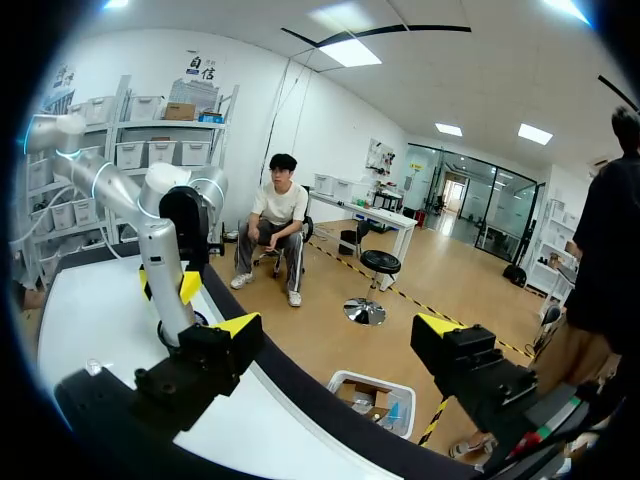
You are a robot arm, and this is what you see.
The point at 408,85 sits 99in from the camera.
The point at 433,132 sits 180in from the camera.
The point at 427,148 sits 204in from the camera.
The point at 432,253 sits 145in from the camera.
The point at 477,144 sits 161in from the camera.
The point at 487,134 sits 126in from the camera.
